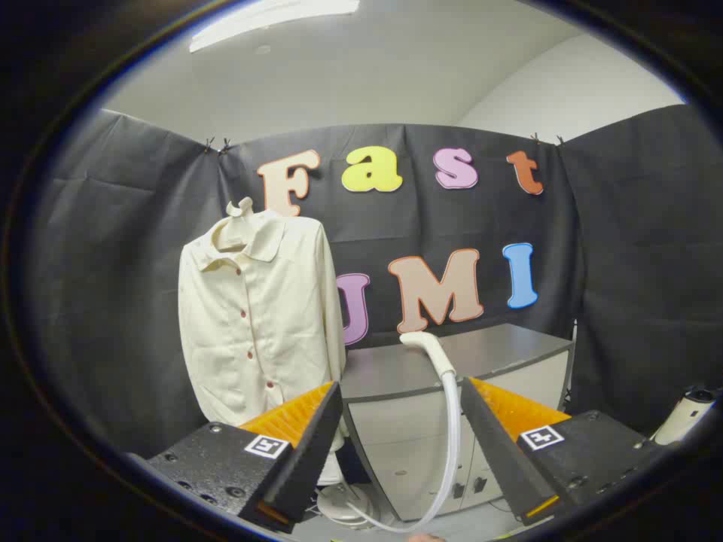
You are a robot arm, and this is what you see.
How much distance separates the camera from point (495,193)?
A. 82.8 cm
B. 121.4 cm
A.
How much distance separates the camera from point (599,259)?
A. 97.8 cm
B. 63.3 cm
B.
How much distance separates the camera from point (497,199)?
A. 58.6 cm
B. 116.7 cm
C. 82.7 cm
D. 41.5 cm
C.
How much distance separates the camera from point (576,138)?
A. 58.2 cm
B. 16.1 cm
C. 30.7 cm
A.
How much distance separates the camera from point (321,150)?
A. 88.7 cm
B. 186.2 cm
A.
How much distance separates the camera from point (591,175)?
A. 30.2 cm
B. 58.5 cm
B.
